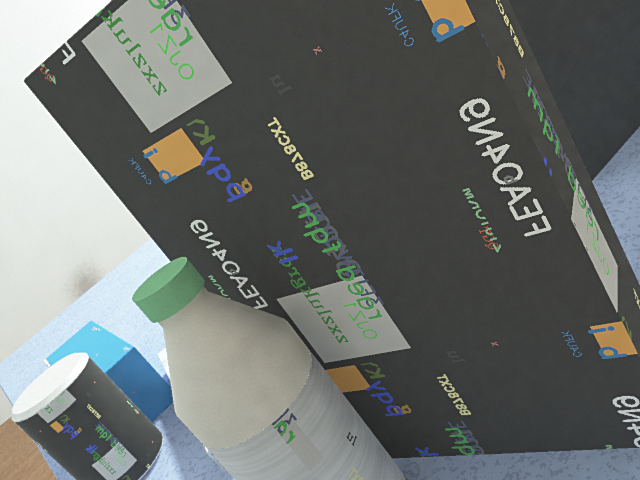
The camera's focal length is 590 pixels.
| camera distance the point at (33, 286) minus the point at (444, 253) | 294.6 cm |
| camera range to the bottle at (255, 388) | 25.3 cm |
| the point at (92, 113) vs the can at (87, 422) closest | the point at (92, 113) |
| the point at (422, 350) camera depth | 29.1 cm |
